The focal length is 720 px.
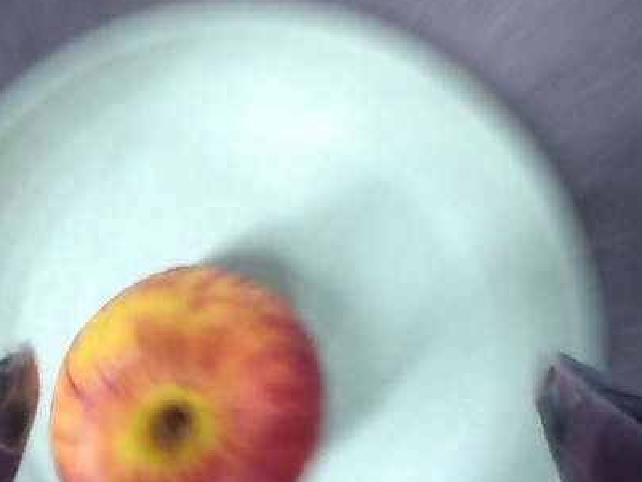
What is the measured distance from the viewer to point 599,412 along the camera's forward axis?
0.374 feet

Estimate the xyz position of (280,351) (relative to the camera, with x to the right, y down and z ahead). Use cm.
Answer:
(-0.9, 2.5, 16.1)

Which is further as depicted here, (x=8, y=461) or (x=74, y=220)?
(x=74, y=220)

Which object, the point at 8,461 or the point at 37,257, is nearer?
the point at 8,461

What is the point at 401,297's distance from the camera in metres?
0.22

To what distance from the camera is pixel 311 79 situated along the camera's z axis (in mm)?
213

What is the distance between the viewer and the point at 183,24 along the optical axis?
204 mm

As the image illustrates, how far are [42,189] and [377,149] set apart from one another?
0.338 ft

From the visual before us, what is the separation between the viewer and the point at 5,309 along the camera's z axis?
0.21 m

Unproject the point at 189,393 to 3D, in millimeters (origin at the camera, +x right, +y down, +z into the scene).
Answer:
(-28, 32, 153)

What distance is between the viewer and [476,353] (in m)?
0.22

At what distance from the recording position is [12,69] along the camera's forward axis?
0.23 m

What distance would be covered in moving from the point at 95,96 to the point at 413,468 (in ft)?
0.49

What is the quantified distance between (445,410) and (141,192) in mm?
115

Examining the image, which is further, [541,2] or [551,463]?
[541,2]

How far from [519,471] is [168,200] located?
13.2cm

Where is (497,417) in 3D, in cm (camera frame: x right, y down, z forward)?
(5.2, 5.2, 21.7)

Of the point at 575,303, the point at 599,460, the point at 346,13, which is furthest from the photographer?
the point at 346,13

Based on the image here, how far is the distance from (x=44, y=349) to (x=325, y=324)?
0.09 m

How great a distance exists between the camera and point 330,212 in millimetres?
224

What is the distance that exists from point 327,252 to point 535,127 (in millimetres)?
79

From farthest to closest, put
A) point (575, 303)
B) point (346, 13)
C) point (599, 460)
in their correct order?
point (346, 13) > point (575, 303) > point (599, 460)

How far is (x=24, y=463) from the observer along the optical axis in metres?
0.21
